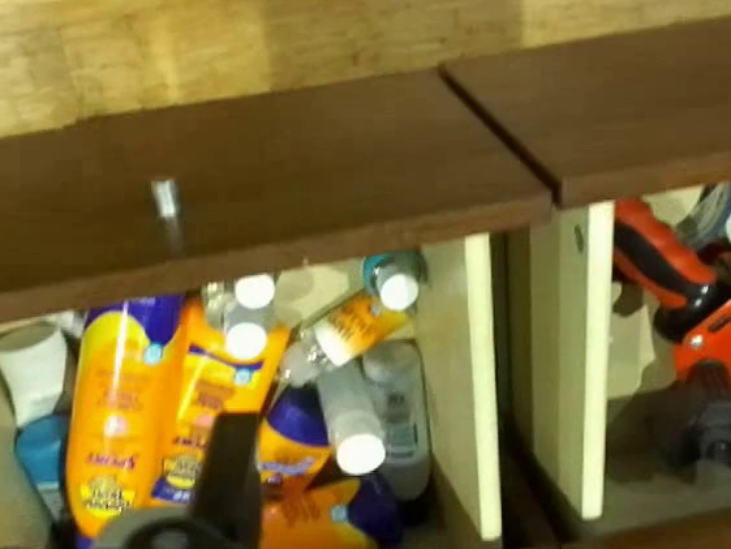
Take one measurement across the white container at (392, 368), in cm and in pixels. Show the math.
Actual span ≈ 11.1 cm
Opposite edges: (387, 341), (415, 499)
Apparent span = √((415 - 387)² + (499 - 341)²) = 160 px
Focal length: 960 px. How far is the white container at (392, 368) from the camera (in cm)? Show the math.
Distance = focal length × actual span / apparent span = 960 × 11.1 / 160 = 66.6 cm
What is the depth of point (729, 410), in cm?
64.3
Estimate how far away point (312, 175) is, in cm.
48.7
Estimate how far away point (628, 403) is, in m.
0.685
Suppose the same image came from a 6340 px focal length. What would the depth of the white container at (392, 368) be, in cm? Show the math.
Distance = focal length × actual span / apparent span = 6340 × 11.1 / 160 = 439.8 cm
